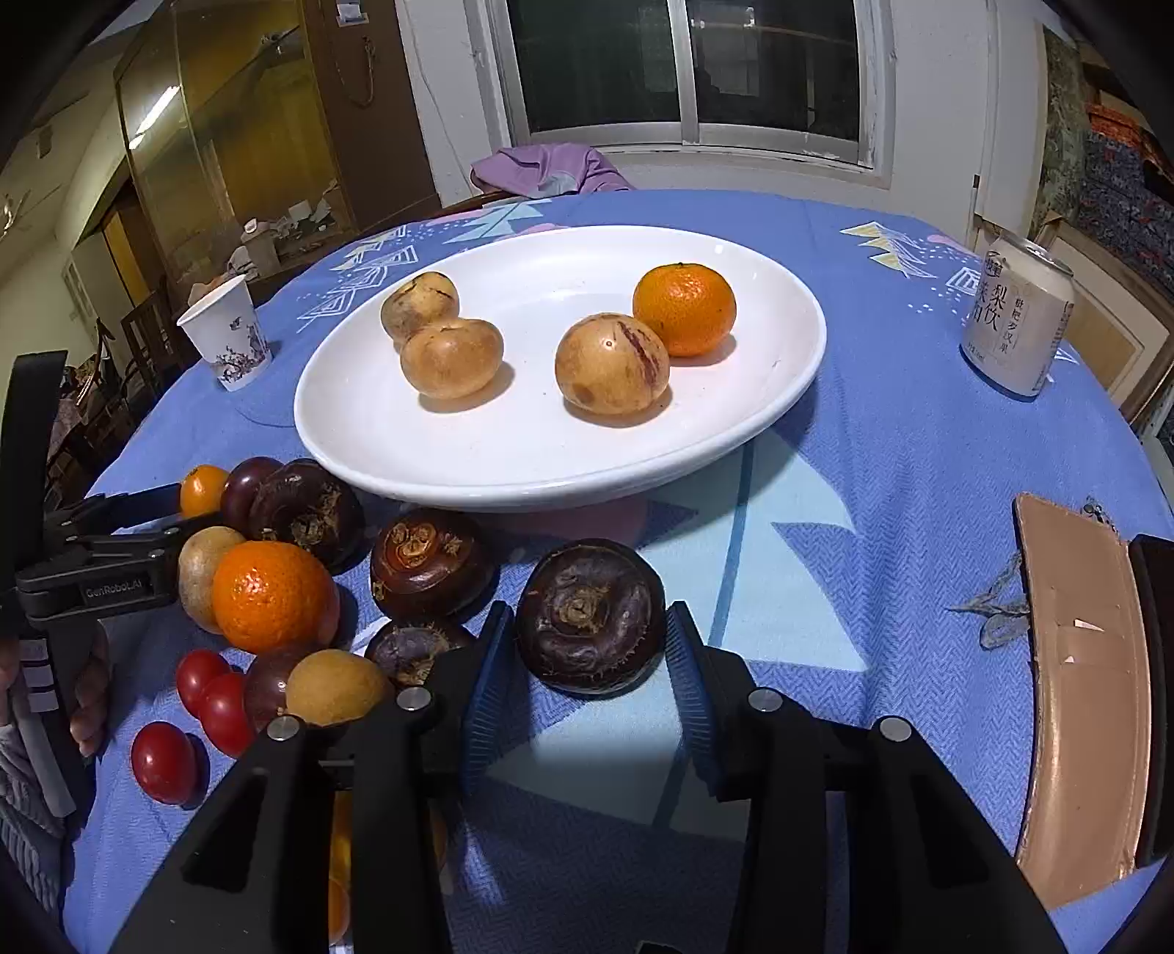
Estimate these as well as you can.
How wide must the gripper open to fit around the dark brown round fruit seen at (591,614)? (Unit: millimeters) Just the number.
39

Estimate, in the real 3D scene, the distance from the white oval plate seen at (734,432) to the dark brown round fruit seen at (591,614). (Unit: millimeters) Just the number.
63

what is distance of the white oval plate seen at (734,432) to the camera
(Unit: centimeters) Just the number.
12.2

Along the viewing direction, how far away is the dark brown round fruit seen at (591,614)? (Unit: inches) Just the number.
4.4

